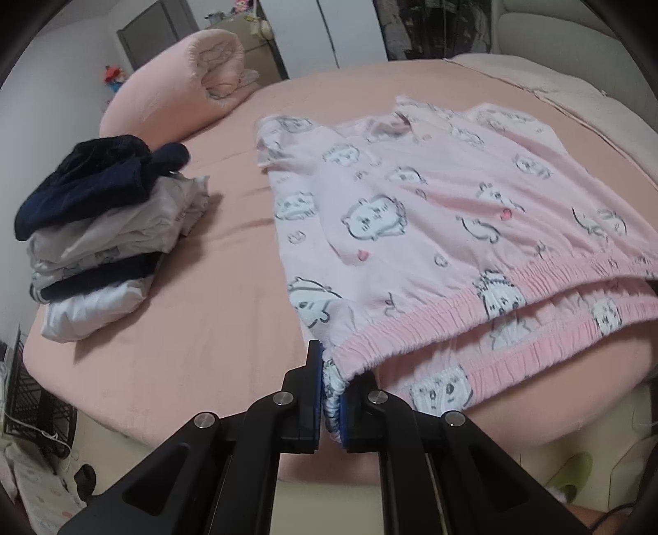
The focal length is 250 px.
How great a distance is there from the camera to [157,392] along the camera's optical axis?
0.465 feet

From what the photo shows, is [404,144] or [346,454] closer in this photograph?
[346,454]

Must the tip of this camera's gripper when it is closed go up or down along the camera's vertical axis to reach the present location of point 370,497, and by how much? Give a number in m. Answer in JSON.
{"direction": "down", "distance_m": 0.063}

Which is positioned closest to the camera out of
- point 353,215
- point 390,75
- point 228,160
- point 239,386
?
point 239,386

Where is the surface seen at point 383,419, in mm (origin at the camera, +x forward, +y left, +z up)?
(70, -18, -43)

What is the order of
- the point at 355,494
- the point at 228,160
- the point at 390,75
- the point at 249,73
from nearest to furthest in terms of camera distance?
the point at 355,494
the point at 228,160
the point at 390,75
the point at 249,73

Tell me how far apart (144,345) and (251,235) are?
0.452 ft

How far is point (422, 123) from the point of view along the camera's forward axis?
0.812 feet

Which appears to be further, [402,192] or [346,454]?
[402,192]

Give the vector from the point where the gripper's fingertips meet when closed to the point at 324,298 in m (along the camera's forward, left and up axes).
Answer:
(0.003, 0.000, 0.027)

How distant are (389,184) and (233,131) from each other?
52.6 centimetres

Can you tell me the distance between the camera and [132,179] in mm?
150

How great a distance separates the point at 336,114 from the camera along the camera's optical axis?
38.9 cm

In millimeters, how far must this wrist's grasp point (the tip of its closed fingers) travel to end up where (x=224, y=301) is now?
90

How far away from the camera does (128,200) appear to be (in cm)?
15.6

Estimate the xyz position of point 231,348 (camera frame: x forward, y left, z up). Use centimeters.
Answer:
(15.1, 6.0, -4.2)

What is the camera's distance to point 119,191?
0.146 meters

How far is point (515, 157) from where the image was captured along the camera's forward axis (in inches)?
7.38

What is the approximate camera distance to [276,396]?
0.078 metres

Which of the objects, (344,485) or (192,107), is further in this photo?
(192,107)

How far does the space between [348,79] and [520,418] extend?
0.925 metres

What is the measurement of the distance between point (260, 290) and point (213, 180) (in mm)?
259

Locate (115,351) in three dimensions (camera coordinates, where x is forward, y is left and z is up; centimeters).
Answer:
(17.8, 20.4, -6.7)

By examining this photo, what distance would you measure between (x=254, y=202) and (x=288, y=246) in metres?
0.111

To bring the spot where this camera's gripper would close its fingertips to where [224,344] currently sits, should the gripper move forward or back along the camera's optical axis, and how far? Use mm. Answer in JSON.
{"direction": "forward", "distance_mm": 23}

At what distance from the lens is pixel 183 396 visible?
13.7 cm

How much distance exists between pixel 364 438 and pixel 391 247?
0.106 m
